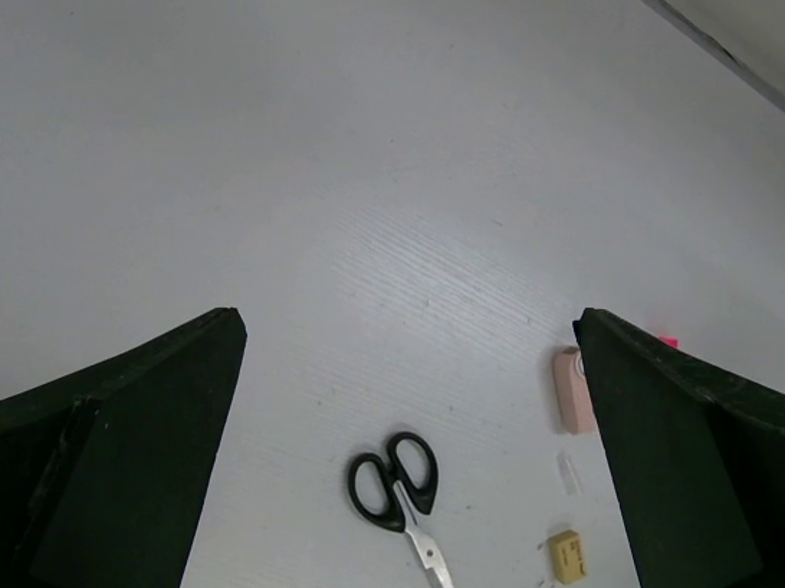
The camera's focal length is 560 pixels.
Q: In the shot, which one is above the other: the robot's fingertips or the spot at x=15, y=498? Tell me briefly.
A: In the shot, the robot's fingertips are above the spot at x=15, y=498.
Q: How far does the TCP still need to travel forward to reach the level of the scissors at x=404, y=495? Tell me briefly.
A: 37 mm in the pointing direction.
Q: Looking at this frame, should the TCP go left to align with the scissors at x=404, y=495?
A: yes
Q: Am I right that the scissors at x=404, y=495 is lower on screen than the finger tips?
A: Yes.
